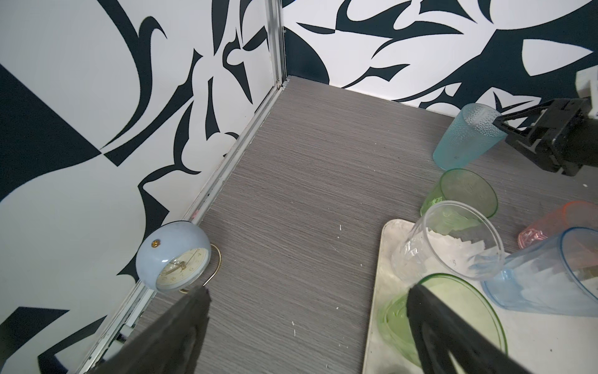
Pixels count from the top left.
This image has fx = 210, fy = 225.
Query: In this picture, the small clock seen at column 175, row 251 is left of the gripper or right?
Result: Left for the small clock seen at column 175, row 251.
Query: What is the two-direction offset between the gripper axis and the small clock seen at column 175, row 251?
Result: It's 16.4 cm left and 10.8 cm down in the gripper's frame.
